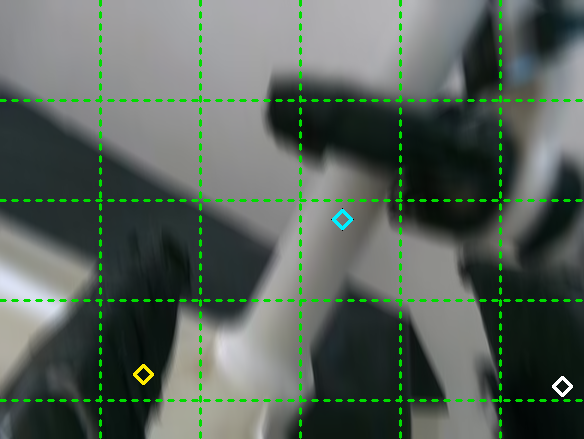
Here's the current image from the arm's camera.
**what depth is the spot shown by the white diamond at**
Estimated at 2.9 inches.

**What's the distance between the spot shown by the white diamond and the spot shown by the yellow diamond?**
Estimated: 2.7 inches.

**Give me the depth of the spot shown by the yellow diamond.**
About 3.1 inches from the camera.

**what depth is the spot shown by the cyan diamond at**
Maybe 8.4 inches.

